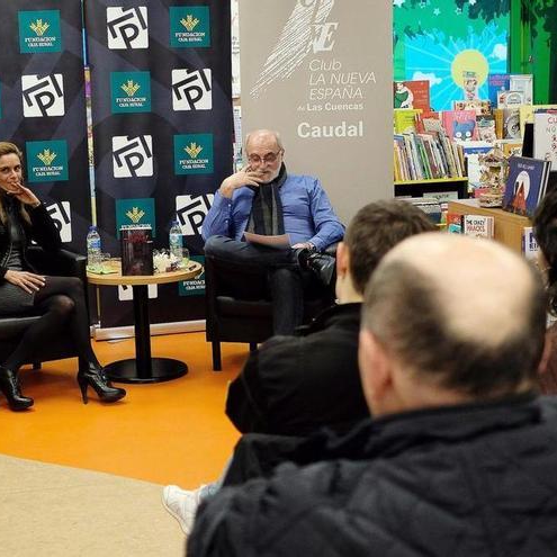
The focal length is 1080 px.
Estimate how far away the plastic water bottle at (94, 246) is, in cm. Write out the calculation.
Endpoints: (94, 225), (95, 272)
True span ≈ 28.2 cm
Span in the image = √((95 - 94)² + (272 - 225)²) = 47 px
Distance = focal length · true span / span in the image = 1080 · 28.2 / 47 = 648.0 cm
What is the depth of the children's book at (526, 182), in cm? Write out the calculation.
Endpoints: (529, 157), (520, 215)
True span ≈ 28.0 cm
Span in the image = √((529 - 520)² + (215 - 157)²) = 59 px
Distance = focal length · true span / span in the image = 1080 · 28.0 / 59 = 512.5 cm
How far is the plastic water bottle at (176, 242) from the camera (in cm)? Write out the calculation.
Endpoints: (176, 216), (176, 261)
True span ≈ 27.3 cm
Span in the image = 261 - 216 = 45 px
Distance = focal length · true span / span in the image = 1080 · 27.3 / 45 = 655.2 cm
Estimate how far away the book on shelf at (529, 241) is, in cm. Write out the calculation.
Endpoints: (528, 226), (531, 260)
True span ≈ 15.6 cm
Span in the image = √((531 - 528)² + (260 - 226)²) = 34 px
Distance = focal length · true span / span in the image = 1080 · 15.6 / 34 = 495.5 cm
